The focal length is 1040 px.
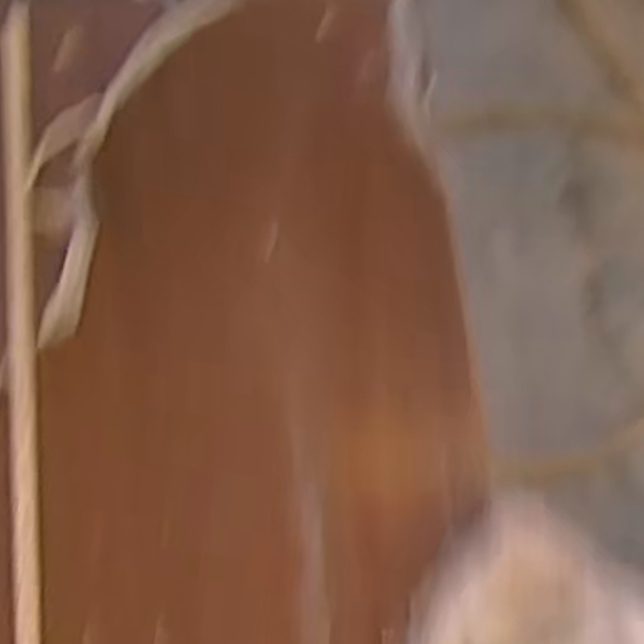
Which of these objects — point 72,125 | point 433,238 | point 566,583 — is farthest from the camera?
point 433,238

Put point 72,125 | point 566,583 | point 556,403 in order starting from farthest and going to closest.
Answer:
1. point 556,403
2. point 72,125
3. point 566,583

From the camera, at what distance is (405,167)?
1.984ft

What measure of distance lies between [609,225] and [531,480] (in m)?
0.364

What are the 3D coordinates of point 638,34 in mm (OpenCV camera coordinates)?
(423, -386, 1364)

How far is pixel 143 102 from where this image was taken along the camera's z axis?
59.1 centimetres

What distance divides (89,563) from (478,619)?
189 mm

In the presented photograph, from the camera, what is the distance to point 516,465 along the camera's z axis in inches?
46.98

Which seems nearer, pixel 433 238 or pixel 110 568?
pixel 110 568

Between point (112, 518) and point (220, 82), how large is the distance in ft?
0.787

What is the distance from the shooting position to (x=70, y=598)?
0.500 metres

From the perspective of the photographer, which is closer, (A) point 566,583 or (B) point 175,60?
(A) point 566,583

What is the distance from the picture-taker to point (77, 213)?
570 mm

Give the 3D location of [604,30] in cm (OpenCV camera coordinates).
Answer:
(37.7, -38.9, 136.5)

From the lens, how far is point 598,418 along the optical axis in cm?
122.6

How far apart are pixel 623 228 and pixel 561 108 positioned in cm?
17.8

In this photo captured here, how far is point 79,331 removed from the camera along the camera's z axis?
558 millimetres

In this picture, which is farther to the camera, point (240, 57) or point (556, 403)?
point (556, 403)

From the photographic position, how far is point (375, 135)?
597mm

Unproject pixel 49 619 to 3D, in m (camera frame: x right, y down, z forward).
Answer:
(-0.125, 0.139, 0.496)

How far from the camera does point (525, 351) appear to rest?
1.268m

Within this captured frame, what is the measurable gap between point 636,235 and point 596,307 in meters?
0.112

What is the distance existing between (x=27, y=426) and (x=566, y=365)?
2.808 ft
